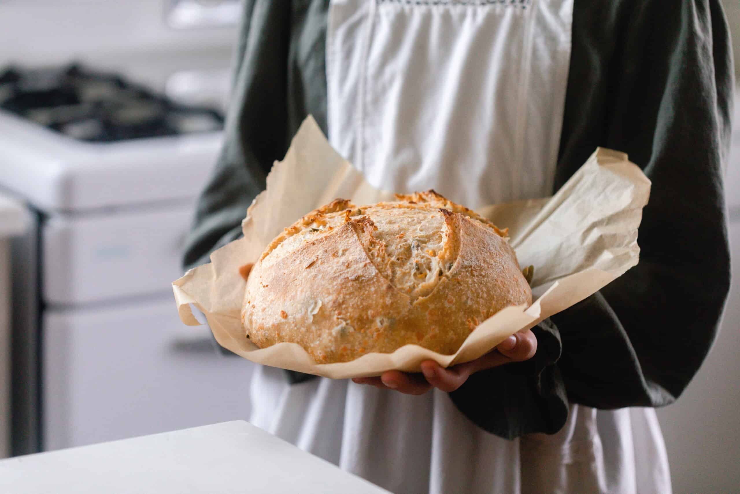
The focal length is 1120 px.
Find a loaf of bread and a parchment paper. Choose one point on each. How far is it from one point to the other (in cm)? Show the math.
Loaf of bread: pixel (381, 279), depth ≈ 84.3 cm
Parchment paper: pixel (538, 238), depth ≈ 97.6 cm
Gap across the image ≈ 14.2 cm
Depth gap = 97.6 − 84.3 = 13.3 cm
Distance = √(gap across the image² + depth gap²) = √(14.2² + 13.3²) = 19.5 cm
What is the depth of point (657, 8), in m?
0.986
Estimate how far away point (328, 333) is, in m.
0.838
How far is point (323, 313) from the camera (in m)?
0.840
